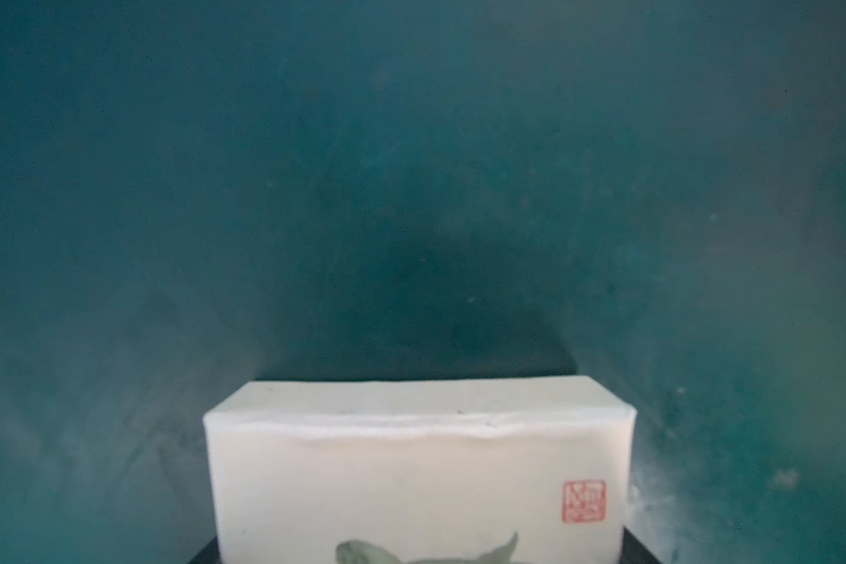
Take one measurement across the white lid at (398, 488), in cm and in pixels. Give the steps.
True span ≈ 8.0 cm
Edge pixels: (212, 488), (627, 488)
Span in pixels = 627 - 212 = 415 px
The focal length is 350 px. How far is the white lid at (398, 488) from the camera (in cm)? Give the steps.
Depth = focal length · true span / span in pixels = 350 · 8.0 / 415 = 6.7 cm
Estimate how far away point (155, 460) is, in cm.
9.3
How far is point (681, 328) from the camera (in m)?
0.091
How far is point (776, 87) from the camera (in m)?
0.083
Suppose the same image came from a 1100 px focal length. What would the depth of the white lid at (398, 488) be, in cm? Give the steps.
Depth = focal length · true span / span in pixels = 1100 · 8.0 / 415 = 21.2 cm
